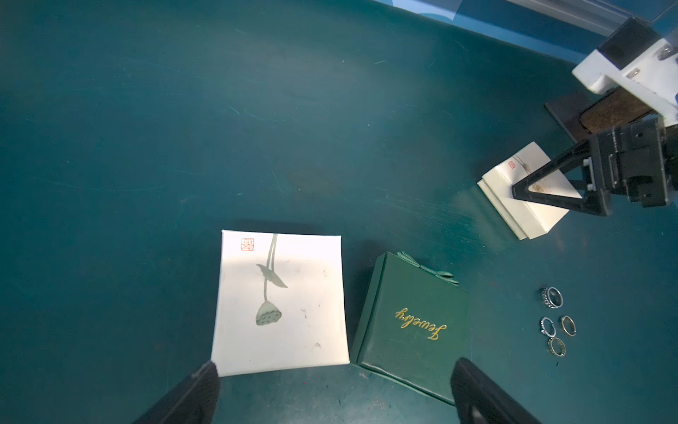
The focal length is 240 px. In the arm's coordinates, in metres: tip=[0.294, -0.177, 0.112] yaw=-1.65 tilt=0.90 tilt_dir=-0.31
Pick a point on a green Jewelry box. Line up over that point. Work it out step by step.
Green Jewelry box: pixel (408, 343)
Where the gripper would land: (308, 348)
Offset right in the picture ~ 0.074 m
Offset up in the picture ~ 0.001 m
Picture right, in the arm's axes = (cos(yaw), sin(yaw)) = (cos(-1.65), sin(-1.65)) = (-0.079, -0.997)
Picture up, in the arm's axes = (-sin(yaw), cos(yaw)) = (0.997, -0.079)
Move = offset right * picture right + offset up * picture up = 0.074 * (-0.079, -0.997) + 0.001 * (0.997, -0.079) = (-0.005, -0.074) m
Goal = tip + move = (0.294, -0.177) + (-0.005, -0.074) = (0.289, -0.251) m
Distance to move = sqrt((-0.005)**2 + (-0.074)**2) = 0.074 m
Lined up before the move (within 0.02 m)? 0.074 >= 0.02, so no
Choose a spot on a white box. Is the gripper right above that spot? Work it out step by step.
White box: pixel (281, 324)
Where the gripper would land: (308, 348)
Offset right in the picture ~ -0.018 m
Offset up in the picture ~ 0.014 m
Picture right, in the arm's axes = (cos(yaw), sin(yaw)) = (cos(-1.65), sin(-1.65)) = (-0.079, -0.997)
Picture up, in the arm's axes = (-sin(yaw), cos(yaw)) = (0.997, -0.079)
Move = offset right * picture right + offset up * picture up = -0.018 * (-0.079, -0.997) + 0.014 * (0.997, -0.079) = (0.015, 0.017) m
Goal = tip + move = (0.294, -0.177) + (0.015, 0.017) = (0.309, -0.160) m
Distance to move = sqrt(0.015**2 + 0.017**2) = 0.023 m
Lined up (within 0.02 m)? 0.023 >= 0.02, so no
